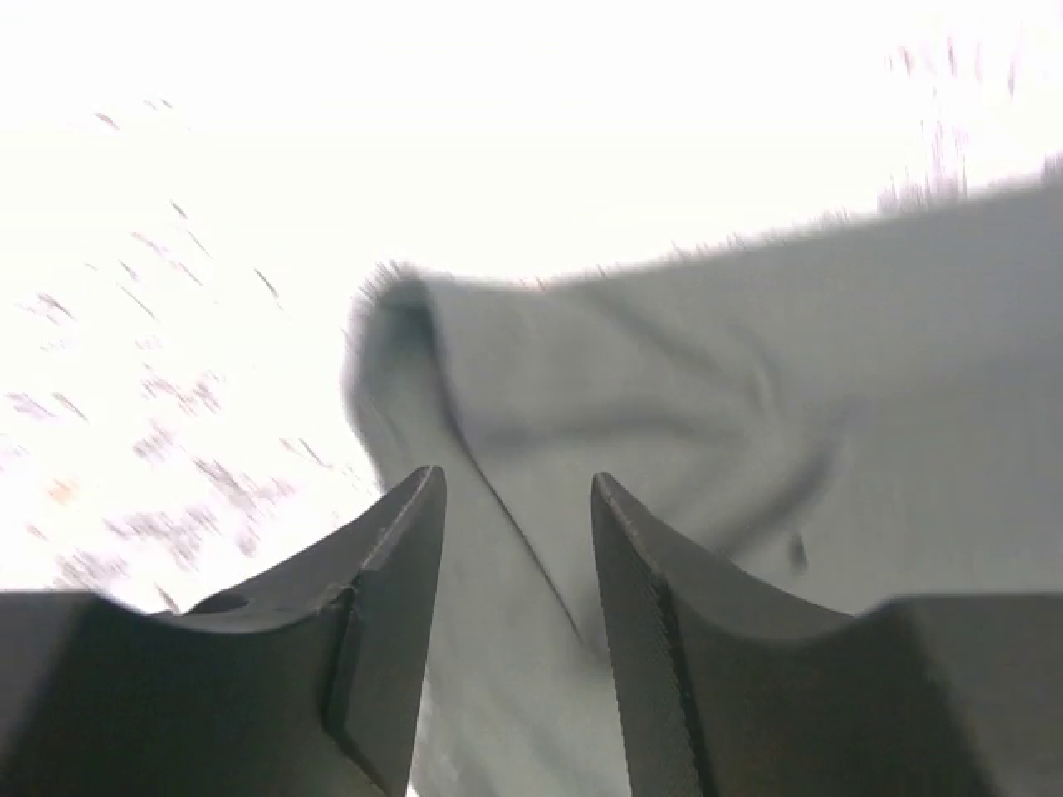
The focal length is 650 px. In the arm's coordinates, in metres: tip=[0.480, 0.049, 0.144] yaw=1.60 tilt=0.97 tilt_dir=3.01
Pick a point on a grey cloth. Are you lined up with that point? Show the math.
Grey cloth: pixel (700, 399)
Where the gripper would land if lowered straight down: (449, 468)
Gap right in the picture ≈ 0.113 m
Gap up in the picture ≈ 0.031 m
Picture right, in the arm's axes = (cos(yaw), sin(yaw)) = (cos(1.60), sin(1.60)) = (-0.029, 1.000)
Picture up, in the arm's axes = (-sin(yaw), cos(yaw)) = (-1.000, -0.029)
Move = gap right × picture right + gap up × picture up = 0.113 × (-0.029, 1.000) + 0.031 × (-1.000, -0.029) = (-0.034, 0.112) m
New position = tip + move = (0.480, 0.049) + (-0.034, 0.112) = (0.446, 0.161) m
Distance to move = √((-0.034)² + 0.112²) = 0.117 m
Lined up (within 0.02 m)? 0.117 ≥ 0.02, so no
